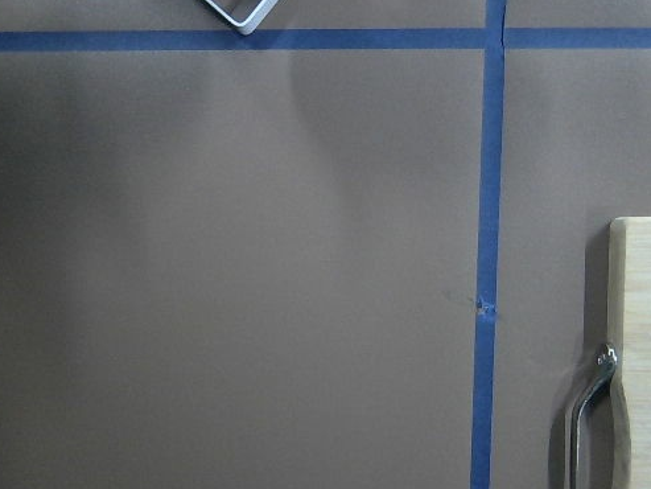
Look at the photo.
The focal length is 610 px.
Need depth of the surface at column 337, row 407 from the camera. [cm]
The surface at column 337, row 407 sits about 31.3 centimeters away.
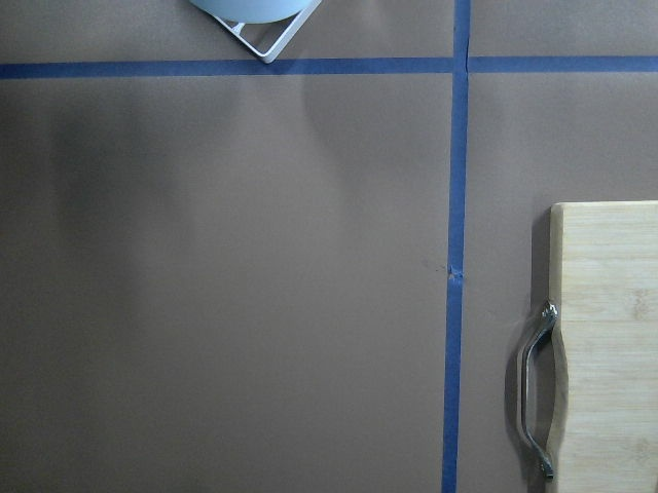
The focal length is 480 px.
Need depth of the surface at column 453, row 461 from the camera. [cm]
The surface at column 453, row 461 sits about 32.0 centimeters away.
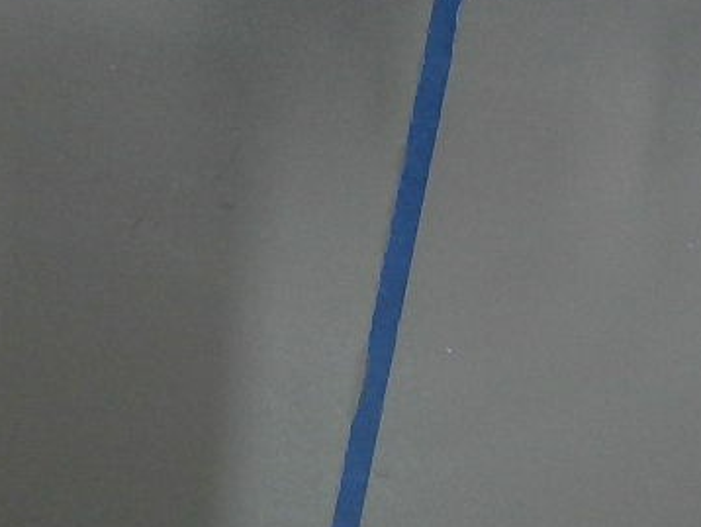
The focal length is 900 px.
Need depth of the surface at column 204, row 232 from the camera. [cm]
The surface at column 204, row 232 sits about 32.4 centimeters away.
